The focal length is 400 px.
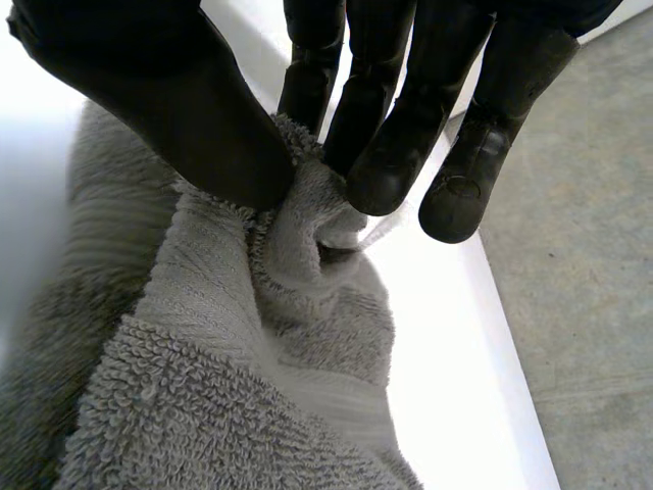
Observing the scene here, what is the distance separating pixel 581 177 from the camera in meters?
0.672

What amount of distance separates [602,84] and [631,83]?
41 mm

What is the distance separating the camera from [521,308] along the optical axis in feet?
2.189

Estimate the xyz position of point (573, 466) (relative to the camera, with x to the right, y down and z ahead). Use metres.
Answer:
(0.353, 0.315, 0.559)

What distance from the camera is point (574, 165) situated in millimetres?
685

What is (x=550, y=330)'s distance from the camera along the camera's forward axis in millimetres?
631

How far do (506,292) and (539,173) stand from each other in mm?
226

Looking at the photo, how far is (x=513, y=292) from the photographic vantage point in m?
0.683

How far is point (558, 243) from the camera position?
663 millimetres

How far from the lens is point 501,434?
1.505ft

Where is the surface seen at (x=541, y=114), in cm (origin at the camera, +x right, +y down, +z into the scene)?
(41.1, -23.9, 75.2)

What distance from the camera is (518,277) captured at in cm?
68.7

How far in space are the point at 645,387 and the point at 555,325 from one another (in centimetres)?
13.1

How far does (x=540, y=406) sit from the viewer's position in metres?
0.606

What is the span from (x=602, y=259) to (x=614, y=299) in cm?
6.3

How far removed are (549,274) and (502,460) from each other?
0.342 meters

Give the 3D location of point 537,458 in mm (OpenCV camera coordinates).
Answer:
(287, 291, 533)

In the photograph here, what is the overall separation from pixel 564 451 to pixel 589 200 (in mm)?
389

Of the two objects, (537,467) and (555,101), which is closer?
(537,467)
